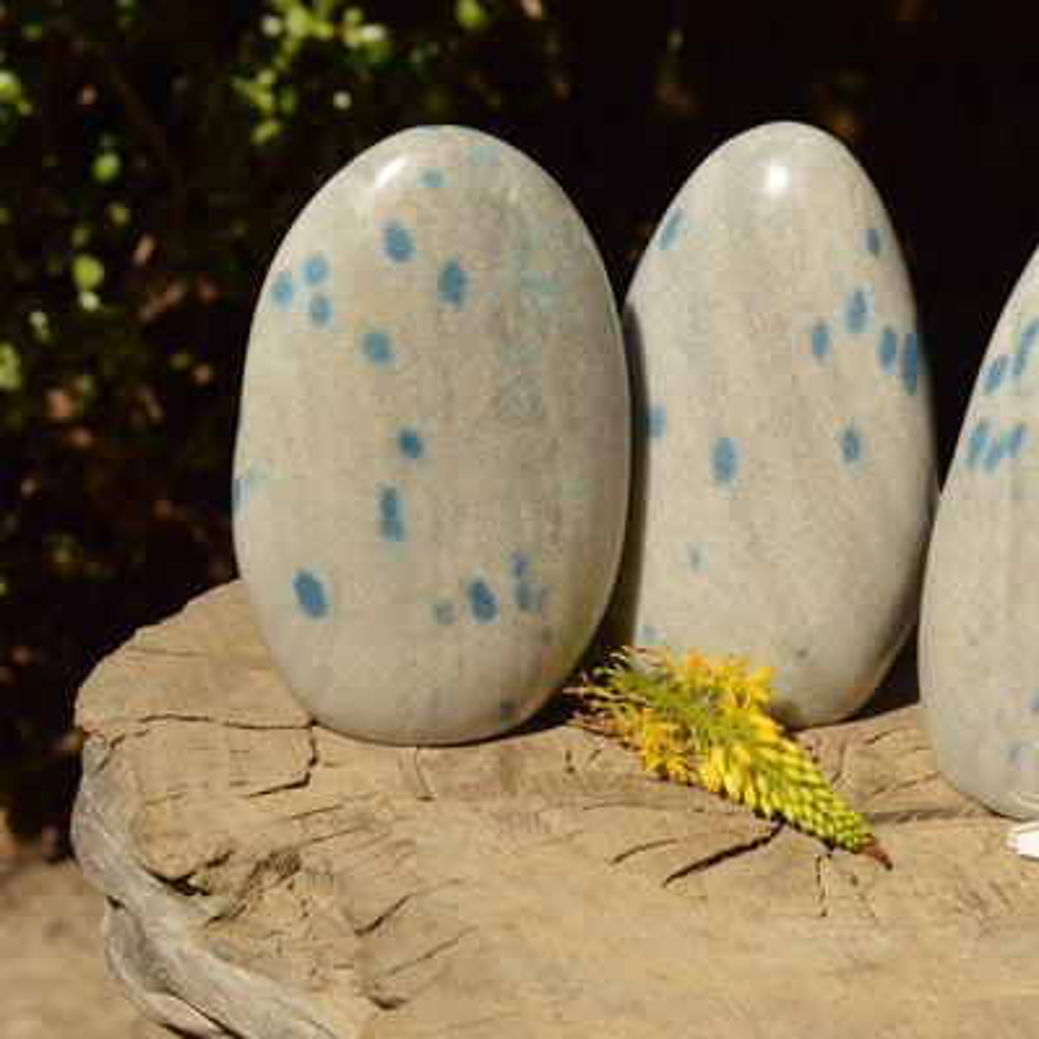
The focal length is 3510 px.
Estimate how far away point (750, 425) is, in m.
0.723
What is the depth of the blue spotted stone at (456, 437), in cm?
69.9
